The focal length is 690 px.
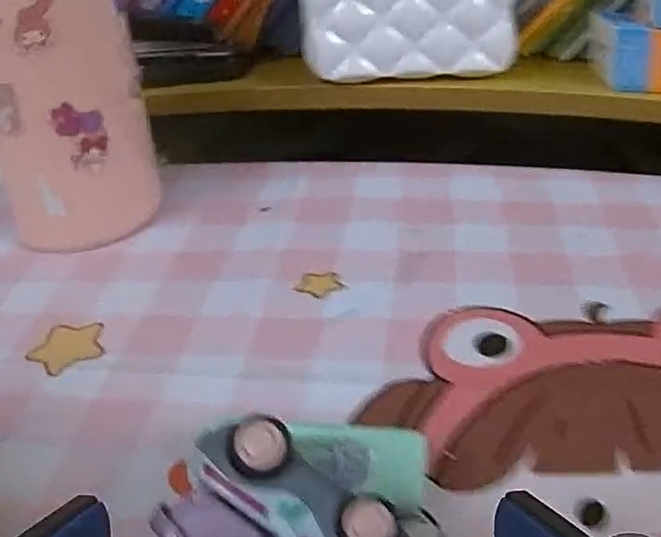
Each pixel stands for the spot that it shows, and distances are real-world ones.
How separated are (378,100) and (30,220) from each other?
208 millimetres

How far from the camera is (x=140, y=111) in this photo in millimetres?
342

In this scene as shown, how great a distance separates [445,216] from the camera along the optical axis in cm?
34.1

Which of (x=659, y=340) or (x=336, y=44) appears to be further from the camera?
(x=336, y=44)

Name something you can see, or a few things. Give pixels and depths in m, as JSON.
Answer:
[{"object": "toy car", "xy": [303, 536], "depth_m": 0.140}]

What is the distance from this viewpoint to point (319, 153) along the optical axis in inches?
17.13

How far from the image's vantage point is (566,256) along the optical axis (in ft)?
0.995

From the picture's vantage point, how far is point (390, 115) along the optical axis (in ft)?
1.395

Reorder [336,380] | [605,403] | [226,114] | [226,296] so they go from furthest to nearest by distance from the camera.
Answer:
1. [226,114]
2. [226,296]
3. [336,380]
4. [605,403]

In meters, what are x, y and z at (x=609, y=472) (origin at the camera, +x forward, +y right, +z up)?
(0.197, 0.088, -0.062)

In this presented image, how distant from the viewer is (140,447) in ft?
0.724

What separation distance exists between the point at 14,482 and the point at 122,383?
0.189 ft

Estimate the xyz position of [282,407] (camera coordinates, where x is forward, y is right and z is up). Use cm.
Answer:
(23.4, -1.6, -4.7)

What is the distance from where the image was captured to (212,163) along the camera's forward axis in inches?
17.30

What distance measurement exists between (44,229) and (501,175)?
248 mm

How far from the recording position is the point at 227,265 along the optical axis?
12.48 inches

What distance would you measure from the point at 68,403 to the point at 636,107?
34.1 cm
